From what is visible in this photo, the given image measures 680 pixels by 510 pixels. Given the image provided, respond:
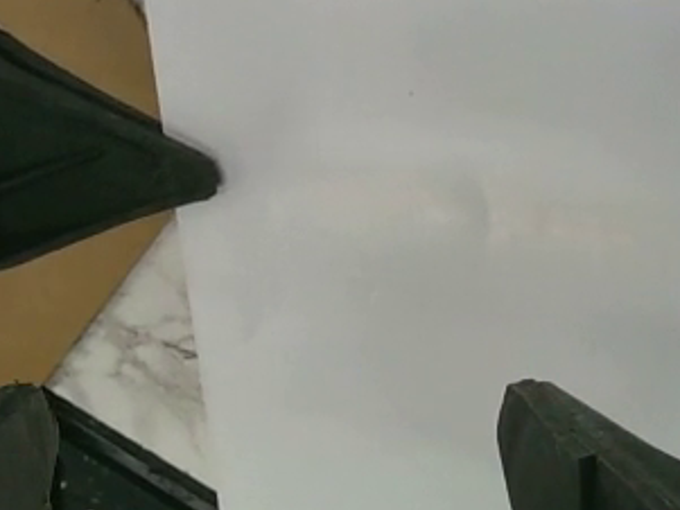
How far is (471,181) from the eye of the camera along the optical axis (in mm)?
277

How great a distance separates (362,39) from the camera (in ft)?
0.918

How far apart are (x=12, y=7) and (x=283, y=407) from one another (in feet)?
0.873

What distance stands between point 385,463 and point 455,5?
0.158 m

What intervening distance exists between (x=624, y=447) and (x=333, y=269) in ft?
0.649

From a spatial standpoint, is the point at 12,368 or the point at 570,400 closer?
the point at 570,400

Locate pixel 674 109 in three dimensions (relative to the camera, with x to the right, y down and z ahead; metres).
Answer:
(0.098, -0.043, 0.265)

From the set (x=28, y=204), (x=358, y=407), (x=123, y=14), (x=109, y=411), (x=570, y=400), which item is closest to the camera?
(x=570, y=400)

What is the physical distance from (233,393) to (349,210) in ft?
0.279

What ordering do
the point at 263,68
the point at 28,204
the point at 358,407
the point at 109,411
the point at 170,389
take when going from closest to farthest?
the point at 28,204, the point at 263,68, the point at 358,407, the point at 170,389, the point at 109,411

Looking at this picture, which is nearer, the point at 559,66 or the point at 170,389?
the point at 559,66

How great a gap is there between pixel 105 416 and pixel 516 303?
0.282m

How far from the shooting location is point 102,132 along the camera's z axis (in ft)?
0.862

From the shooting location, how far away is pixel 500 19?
274mm

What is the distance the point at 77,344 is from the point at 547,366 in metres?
0.287

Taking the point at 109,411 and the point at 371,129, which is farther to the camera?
the point at 109,411

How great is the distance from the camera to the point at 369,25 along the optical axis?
0.278 m

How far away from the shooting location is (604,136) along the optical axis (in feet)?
0.901

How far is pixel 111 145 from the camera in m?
0.266

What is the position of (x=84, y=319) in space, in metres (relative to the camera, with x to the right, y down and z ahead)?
(-0.135, 0.034, 0.465)

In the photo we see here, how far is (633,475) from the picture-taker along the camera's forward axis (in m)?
0.097

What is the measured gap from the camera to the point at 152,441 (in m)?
0.461

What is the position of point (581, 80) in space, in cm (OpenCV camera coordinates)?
(7.3, -5.3, 27.3)
